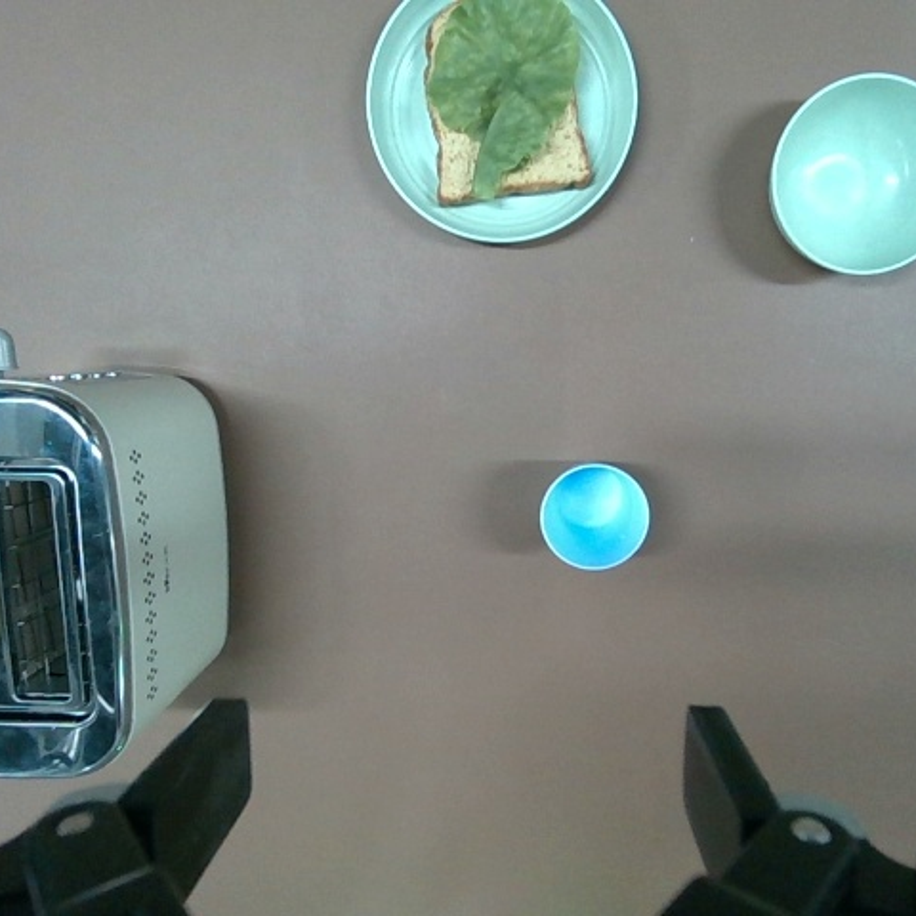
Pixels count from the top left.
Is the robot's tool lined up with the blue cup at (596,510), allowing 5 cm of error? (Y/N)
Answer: N.
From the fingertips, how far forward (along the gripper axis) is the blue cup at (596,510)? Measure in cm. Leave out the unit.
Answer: 43.6
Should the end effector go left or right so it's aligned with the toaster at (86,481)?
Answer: left
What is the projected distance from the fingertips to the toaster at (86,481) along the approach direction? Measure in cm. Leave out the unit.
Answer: 27.1
